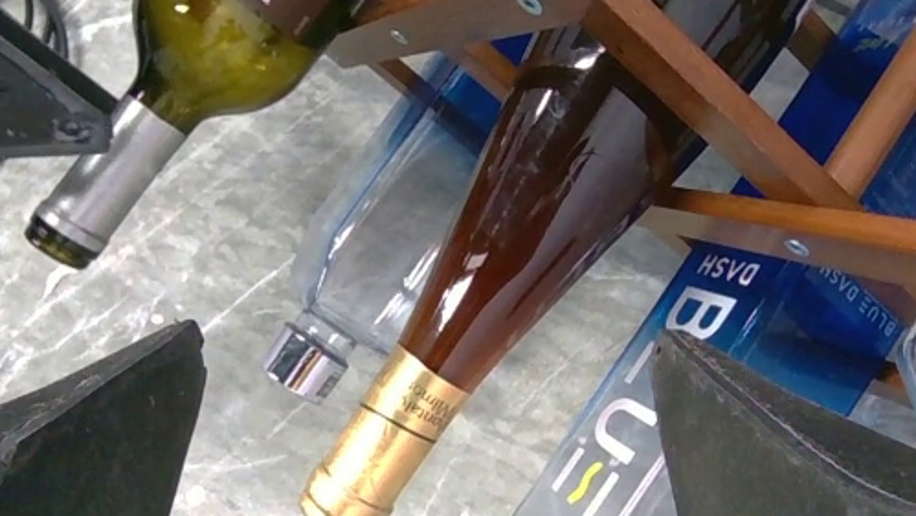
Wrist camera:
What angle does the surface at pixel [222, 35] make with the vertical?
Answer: approx. 43°
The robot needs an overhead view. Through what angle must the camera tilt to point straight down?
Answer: approx. 25°
